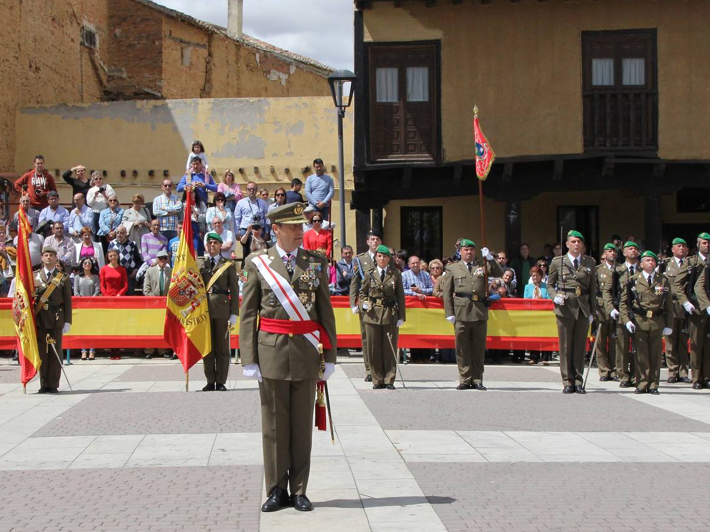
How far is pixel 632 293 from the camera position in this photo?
1369 centimetres

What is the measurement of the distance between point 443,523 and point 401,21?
17.4 metres

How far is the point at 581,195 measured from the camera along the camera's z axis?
24637 mm

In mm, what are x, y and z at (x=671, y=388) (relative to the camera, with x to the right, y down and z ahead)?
(4329, 1679, 14377)

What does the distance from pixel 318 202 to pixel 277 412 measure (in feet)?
43.3

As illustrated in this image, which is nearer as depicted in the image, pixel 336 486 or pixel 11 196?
pixel 336 486

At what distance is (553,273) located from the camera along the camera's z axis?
44.9 ft

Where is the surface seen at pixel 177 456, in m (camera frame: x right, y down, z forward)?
(-1.46, 1.57, 8.41)

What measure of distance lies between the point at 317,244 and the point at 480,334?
4849 millimetres

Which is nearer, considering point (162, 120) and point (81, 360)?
point (81, 360)

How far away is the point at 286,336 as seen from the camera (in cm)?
696

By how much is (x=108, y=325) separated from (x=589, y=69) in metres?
12.0

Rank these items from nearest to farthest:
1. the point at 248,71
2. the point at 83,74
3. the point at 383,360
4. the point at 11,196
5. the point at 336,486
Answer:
the point at 336,486 < the point at 383,360 < the point at 11,196 < the point at 83,74 < the point at 248,71

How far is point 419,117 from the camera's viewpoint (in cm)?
2254

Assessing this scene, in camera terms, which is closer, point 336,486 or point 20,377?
point 336,486

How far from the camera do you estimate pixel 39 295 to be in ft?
42.1

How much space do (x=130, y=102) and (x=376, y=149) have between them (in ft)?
23.0

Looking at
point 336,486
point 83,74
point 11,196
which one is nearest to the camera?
point 336,486

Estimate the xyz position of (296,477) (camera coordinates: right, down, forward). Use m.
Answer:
(-0.38, 1.39, 6.76)

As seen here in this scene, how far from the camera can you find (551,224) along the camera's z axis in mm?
24580

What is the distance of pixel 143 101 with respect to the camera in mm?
25464

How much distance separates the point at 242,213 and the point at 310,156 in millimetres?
6148

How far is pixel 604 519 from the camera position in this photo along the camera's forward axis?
6.56 metres
